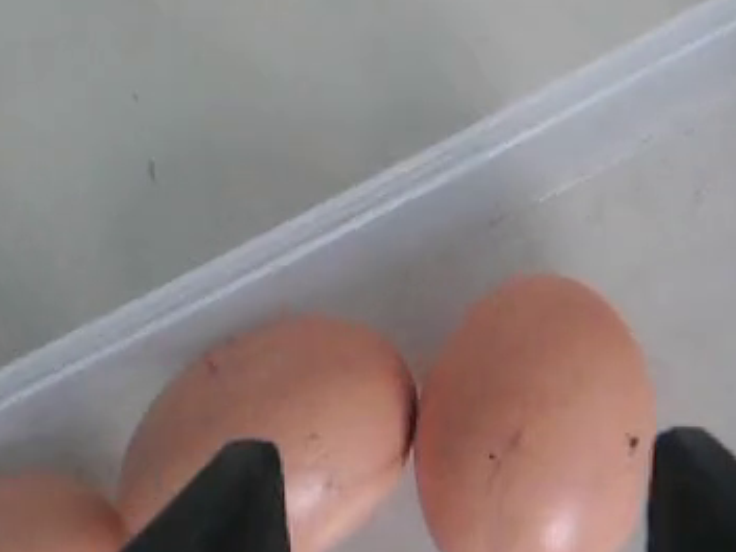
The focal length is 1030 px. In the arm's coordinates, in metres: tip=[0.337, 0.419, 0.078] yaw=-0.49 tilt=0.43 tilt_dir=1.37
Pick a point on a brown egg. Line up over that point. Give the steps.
Brown egg: pixel (536, 410)
Spot straight below the gripper: (494, 447)
Error right in the image: about 0.007 m
Error up in the image: about 0.006 m
Image right, in the arm's axes = (cos(yaw), sin(yaw)) = (cos(-0.49), sin(-0.49)) = (0.882, -0.471)
Image up, in the arm's axes = (-sin(yaw), cos(yaw)) = (0.471, 0.882)
Move = error right * image right + error up * image up = 0.007 * (0.882, -0.471) + 0.006 * (0.471, 0.882) = (0.009, 0.002) m
New position = tip + move = (0.337, 0.419) + (0.009, 0.002) = (0.346, 0.421) m
Distance to move = sqrt(0.009^2 + 0.002^2) = 0.009 m
Lined up to begin with (within 0.02 m)? 0.009 < 0.02, so yes
